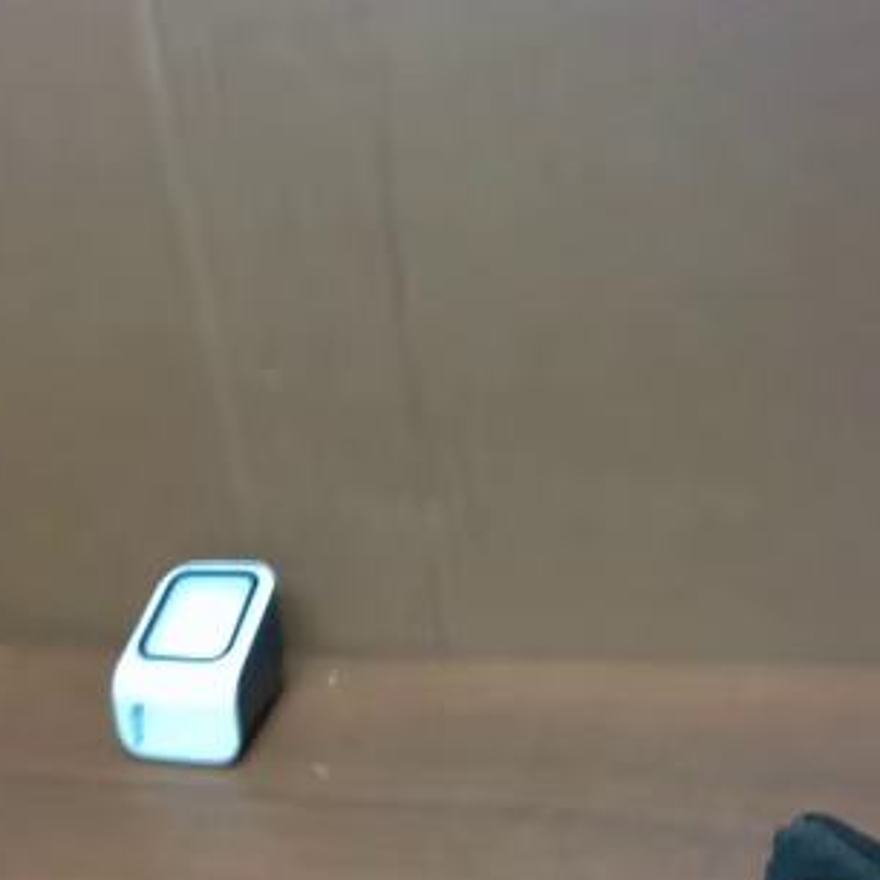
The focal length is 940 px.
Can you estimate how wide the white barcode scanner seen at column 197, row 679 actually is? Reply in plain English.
Side to side, the width of the white barcode scanner seen at column 197, row 679 is about 11.0 centimetres.

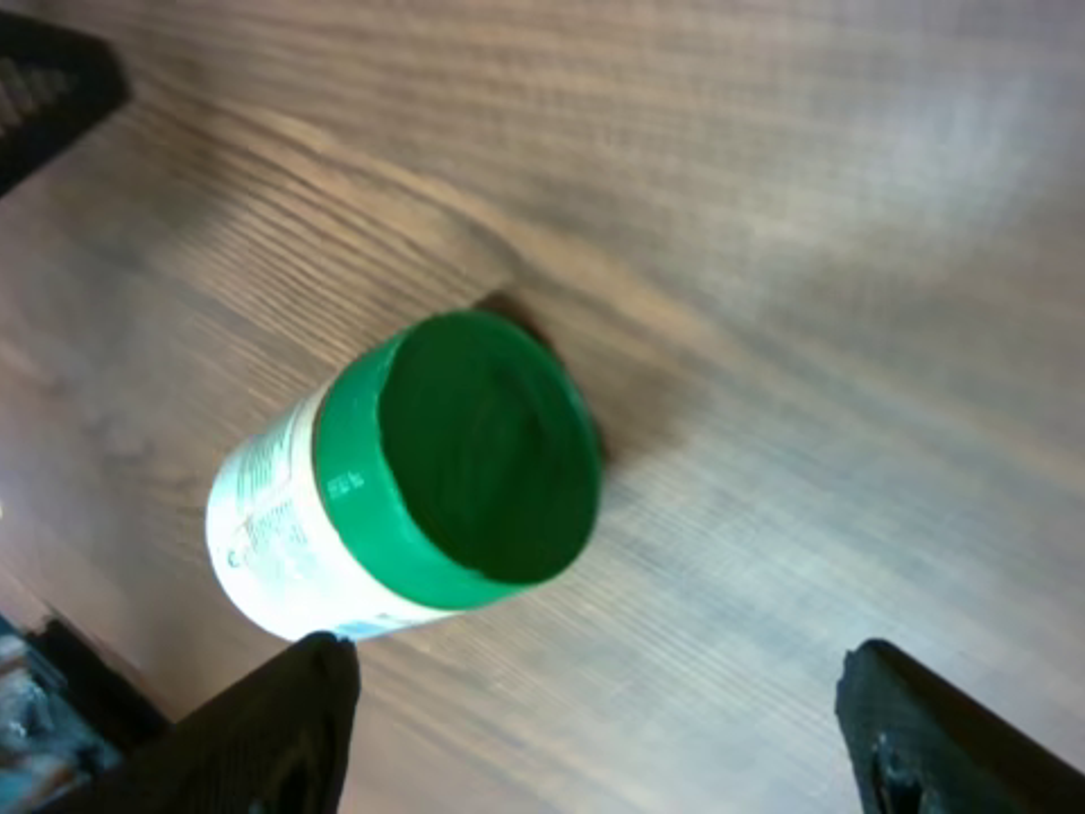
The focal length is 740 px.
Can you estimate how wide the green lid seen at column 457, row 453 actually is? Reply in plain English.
Side to side, the width of the green lid seen at column 457, row 453 is about 6.7 centimetres.

